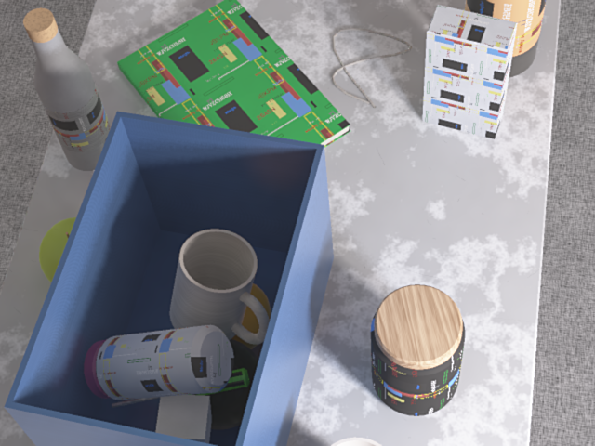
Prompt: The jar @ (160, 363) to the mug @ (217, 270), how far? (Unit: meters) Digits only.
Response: 0.13

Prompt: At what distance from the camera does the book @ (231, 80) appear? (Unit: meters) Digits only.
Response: 1.33

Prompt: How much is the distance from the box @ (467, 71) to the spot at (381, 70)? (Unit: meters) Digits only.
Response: 0.17

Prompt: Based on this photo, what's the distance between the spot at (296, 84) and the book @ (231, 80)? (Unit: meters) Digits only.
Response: 0.08

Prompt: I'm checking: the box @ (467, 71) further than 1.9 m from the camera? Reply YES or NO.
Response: NO

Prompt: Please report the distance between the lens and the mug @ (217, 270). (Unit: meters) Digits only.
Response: 1.10

